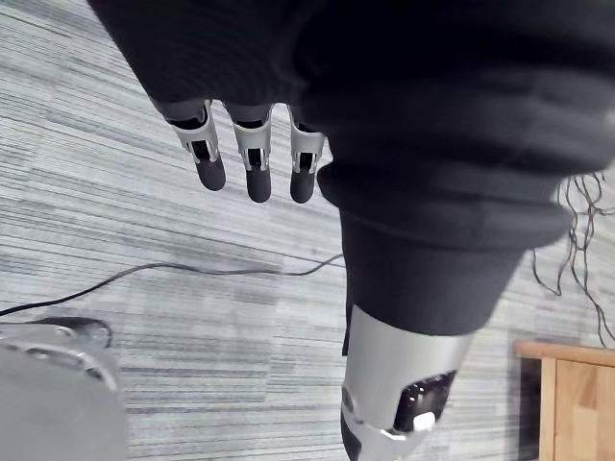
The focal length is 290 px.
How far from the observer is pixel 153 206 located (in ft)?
1.767

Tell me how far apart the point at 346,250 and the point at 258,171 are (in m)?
0.115

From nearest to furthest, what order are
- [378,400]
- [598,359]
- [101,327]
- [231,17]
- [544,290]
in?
[231,17] < [378,400] < [101,327] < [598,359] < [544,290]

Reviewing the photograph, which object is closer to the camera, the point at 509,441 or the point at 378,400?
the point at 378,400

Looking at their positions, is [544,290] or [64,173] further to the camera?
[544,290]

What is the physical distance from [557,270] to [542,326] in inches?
9.58

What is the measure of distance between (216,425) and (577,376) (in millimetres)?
925

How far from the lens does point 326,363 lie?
2.151ft

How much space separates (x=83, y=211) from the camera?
0.494 m

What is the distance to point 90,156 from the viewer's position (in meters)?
0.505

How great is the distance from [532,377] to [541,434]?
18.3 cm

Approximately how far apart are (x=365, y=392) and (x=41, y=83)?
0.698m

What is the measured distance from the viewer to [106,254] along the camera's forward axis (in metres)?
0.500

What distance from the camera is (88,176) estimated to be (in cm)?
50.2

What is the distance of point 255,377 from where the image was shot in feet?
1.924

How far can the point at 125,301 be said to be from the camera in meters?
0.503

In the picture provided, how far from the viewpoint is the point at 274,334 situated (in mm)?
611

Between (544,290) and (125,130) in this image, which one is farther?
(544,290)

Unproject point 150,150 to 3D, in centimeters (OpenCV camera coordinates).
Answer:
(-30.9, -16.6, 54.5)

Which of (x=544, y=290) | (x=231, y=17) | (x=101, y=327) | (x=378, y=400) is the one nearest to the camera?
(x=231, y=17)

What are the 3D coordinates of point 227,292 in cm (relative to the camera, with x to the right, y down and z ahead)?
(-17.7, 10.6, 58.0)

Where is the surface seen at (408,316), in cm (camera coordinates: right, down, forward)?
(2.1, 1.8, 6.6)

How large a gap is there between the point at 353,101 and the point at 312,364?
66.1 cm
